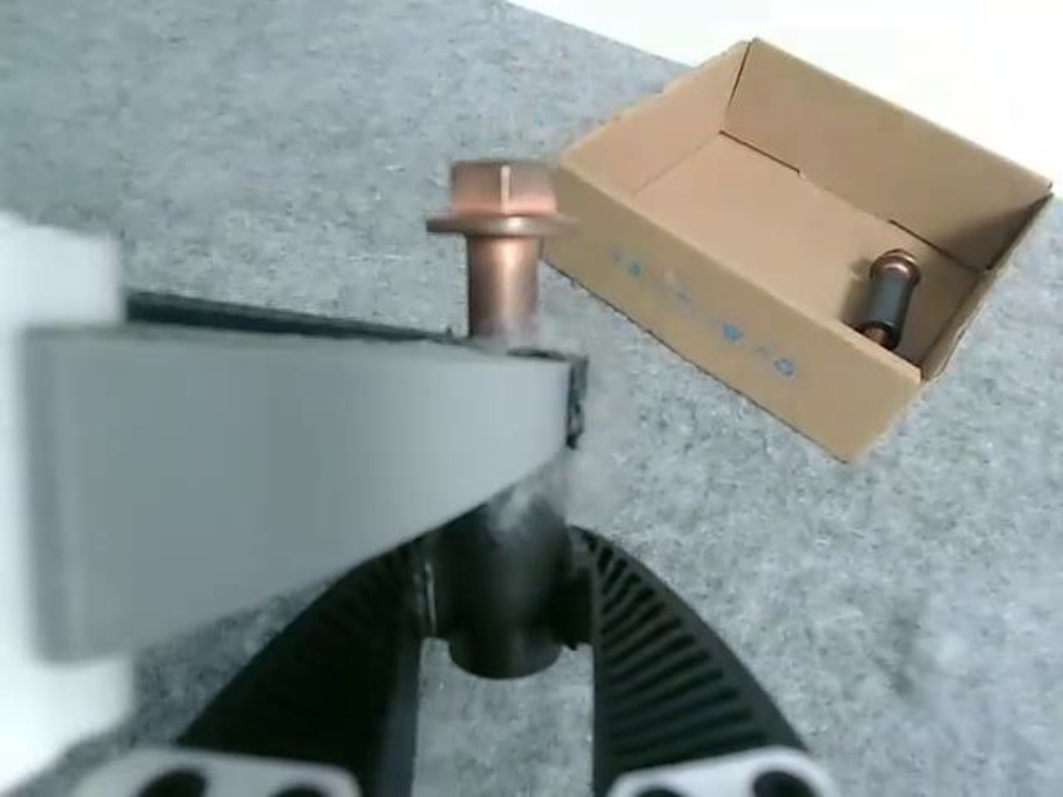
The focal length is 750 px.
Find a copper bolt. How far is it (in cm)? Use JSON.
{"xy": [504, 203], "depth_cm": 9.3}
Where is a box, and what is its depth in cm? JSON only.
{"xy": [736, 203], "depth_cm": 36.2}
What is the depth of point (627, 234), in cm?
28.1
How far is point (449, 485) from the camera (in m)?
0.075
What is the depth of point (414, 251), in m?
0.317
